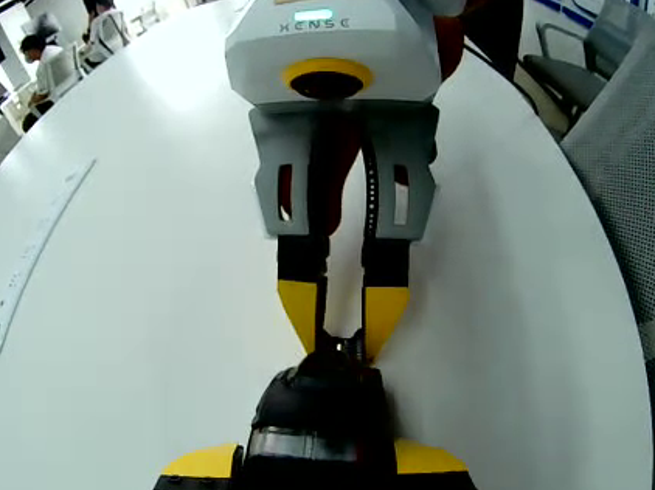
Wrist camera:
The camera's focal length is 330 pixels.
Operator: Judging from the image, how far is the surface at (x=404, y=95) from the surface at (x=93, y=483)? I need it in m.
Robot: about 0.273 metres
Operator: Work out how far the surface at (x=93, y=483) is from the camera's viewpoint. I need it in m.
Robot: about 0.134 metres
Operator: How far into the scene is the surface at (x=134, y=397), counting from the camera? I need it in m.
Robot: about 0.171 metres
Operator: I want to know how far the surface at (x=404, y=95) is from the camera. I need it in m.
Robot: about 0.097 metres
Operator: What's the distance to the surface at (x=348, y=197) from the camera position? I need it in m.
Robot: about 0.246 metres
Operator: In this picture, how far from the camera is the surface at (x=505, y=382)? I need it in m.
Robot: about 0.152 metres
Operator: Say which is nearer to the lens: the surface at (x=208, y=441) or the surface at (x=419, y=242).
Robot: the surface at (x=208, y=441)
Operator: Q: distance between the surface at (x=348, y=197) and the surface at (x=208, y=441)? I need it in m.
Robot: about 0.190 metres
